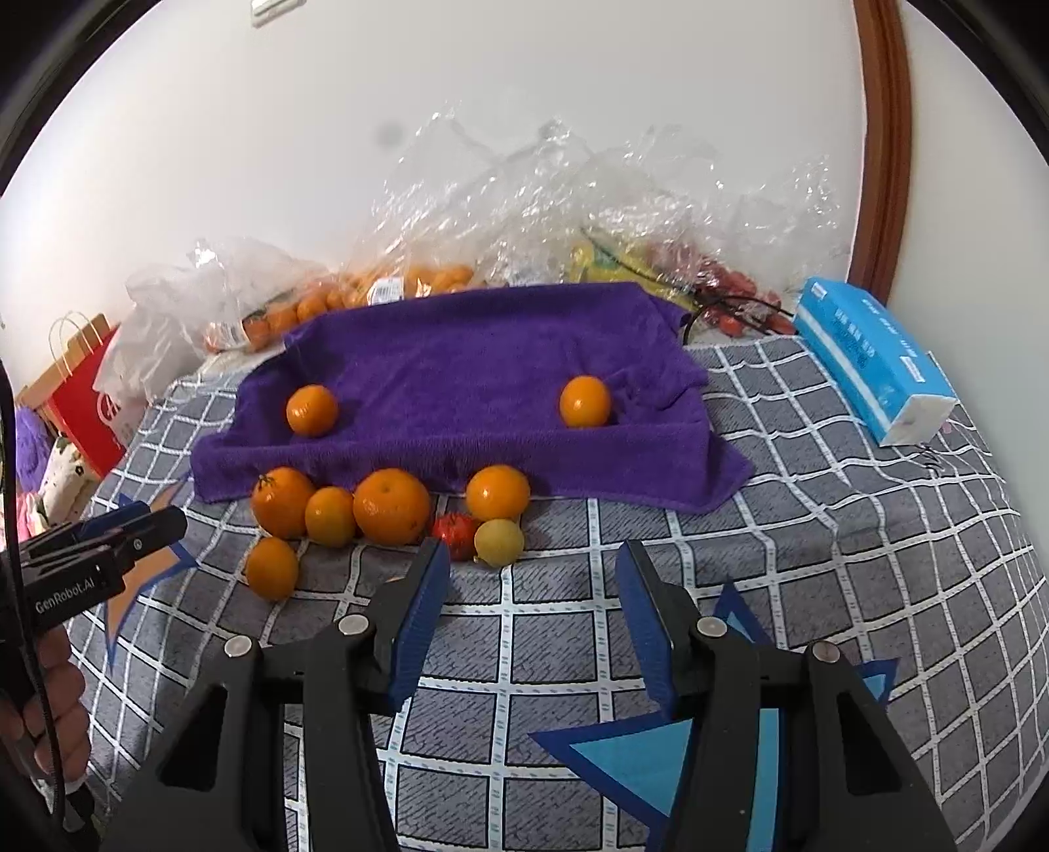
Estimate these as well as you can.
In this photo, of the grey checked cloth at pixel <819, 558> and the purple towel at pixel <458, 366>, the more distant one is the purple towel.
The width of the yellowish fruit at pixel <499, 542> is 0.024 metres.
Comparing the blue tissue pack at pixel <872, 357> and the lone orange at pixel <272, 567>, the more distant object is the blue tissue pack.
From the lens, the small red tomato at pixel <455, 533> is about 0.195 metres away.
